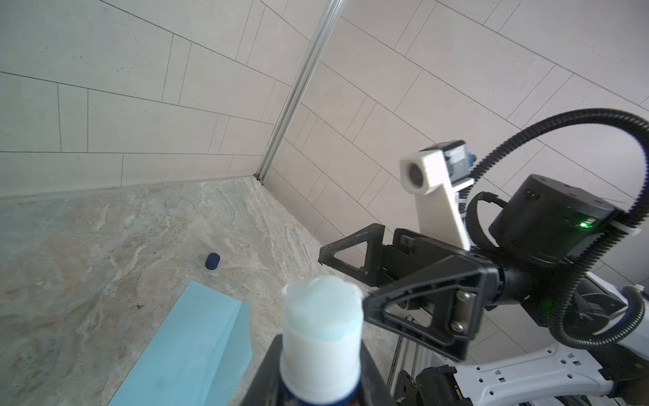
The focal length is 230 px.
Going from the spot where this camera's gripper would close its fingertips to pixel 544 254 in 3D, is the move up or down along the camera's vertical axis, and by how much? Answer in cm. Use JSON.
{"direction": "up", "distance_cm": 2.3}

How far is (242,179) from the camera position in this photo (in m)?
0.821

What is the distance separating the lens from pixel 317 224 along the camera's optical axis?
85.9 cm

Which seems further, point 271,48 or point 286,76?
point 286,76

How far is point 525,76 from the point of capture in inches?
20.50

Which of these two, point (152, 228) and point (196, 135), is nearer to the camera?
point (152, 228)

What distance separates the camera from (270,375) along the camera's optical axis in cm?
7.1

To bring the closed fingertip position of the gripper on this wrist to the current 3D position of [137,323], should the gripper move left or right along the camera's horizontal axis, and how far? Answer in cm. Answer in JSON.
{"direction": "left", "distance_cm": 27.8}

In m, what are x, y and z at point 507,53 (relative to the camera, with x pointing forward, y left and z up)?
(0.528, -0.453, 0.355)

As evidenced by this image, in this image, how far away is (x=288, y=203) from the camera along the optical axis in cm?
90.2

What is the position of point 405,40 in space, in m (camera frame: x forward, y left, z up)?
(0.615, -0.250, 0.447)

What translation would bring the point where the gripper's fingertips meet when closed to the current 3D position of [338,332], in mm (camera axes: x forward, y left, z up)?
(-33, -8, 21)

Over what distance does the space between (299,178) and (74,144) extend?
58.6cm

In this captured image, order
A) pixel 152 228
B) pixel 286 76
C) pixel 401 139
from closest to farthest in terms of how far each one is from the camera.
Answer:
pixel 152 228 → pixel 401 139 → pixel 286 76

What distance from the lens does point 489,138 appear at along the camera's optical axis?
1.874ft

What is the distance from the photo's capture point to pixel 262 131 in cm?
80.1

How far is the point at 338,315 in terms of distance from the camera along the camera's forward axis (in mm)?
64

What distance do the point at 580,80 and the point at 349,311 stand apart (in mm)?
758

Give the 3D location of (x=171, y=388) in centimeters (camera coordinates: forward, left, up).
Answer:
(32.5, 20.4, -23.0)

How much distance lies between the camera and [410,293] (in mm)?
153

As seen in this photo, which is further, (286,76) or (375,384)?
(286,76)

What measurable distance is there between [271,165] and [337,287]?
2.875ft

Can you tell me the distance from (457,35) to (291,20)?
0.425 meters

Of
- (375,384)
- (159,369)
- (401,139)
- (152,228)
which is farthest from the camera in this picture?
(401,139)

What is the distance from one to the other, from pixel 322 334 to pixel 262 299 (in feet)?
1.584

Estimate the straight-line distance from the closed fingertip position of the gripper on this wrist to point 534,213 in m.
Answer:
0.206

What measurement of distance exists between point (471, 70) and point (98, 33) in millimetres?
774
